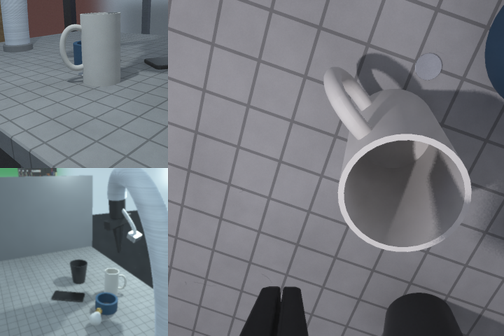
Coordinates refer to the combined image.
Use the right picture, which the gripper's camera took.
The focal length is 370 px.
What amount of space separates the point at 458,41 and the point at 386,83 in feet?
0.185

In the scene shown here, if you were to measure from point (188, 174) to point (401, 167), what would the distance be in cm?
18.1

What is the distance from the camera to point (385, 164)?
29.7 cm

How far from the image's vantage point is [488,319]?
13.81 inches

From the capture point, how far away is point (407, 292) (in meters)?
0.348

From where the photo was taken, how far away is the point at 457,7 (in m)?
0.254

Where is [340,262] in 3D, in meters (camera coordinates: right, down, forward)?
(0.004, 0.086, 0.342)

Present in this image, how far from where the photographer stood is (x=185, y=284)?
1.208 feet

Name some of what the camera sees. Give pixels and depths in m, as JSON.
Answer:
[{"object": "coin", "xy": [427, 66], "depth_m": 0.268}, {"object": "mug", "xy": [396, 174], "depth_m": 0.285}]

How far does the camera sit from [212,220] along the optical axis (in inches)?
13.27

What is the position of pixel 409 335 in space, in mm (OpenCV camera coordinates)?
(58, 132, 295)

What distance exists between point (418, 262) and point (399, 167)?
0.095 m

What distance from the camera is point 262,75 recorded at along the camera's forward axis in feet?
0.929

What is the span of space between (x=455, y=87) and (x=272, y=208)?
17.8 centimetres

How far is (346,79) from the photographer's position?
237mm
